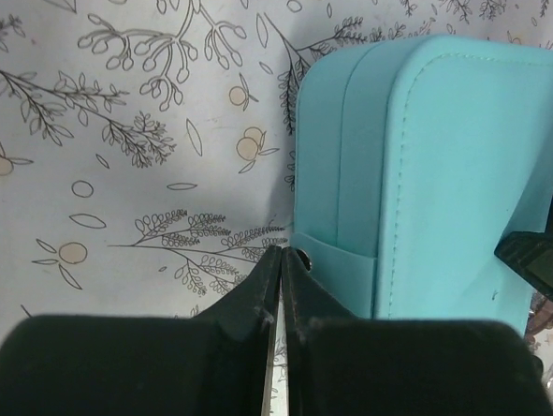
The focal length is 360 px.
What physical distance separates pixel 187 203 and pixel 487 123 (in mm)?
111

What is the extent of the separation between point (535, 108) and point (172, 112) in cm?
13.5

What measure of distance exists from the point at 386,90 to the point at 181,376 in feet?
0.309

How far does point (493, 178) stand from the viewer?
132 millimetres

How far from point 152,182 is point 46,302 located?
0.178ft

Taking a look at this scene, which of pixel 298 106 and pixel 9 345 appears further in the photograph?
pixel 298 106

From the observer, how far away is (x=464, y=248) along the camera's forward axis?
0.133 meters

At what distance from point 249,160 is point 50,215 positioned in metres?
0.072

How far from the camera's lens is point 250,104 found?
141mm

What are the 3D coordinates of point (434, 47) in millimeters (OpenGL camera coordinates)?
(46, 46, -103)

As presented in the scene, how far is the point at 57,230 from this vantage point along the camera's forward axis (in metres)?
0.122

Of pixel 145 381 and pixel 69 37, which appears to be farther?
pixel 69 37

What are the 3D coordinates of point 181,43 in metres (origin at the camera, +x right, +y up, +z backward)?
(-0.033, 0.056, -0.125)

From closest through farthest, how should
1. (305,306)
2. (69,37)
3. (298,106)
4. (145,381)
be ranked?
(145,381) < (305,306) < (69,37) < (298,106)

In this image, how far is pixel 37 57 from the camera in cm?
10.9

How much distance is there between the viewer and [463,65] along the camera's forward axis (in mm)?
110

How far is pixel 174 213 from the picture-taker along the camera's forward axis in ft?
0.453

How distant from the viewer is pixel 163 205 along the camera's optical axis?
0.136 m

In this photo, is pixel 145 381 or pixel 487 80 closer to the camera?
pixel 145 381

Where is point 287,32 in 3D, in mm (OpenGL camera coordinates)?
(4, 68, -141)

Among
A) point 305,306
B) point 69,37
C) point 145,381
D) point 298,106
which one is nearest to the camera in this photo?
point 145,381

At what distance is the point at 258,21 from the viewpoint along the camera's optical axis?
0.135 meters

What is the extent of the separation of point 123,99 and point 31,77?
0.083 ft
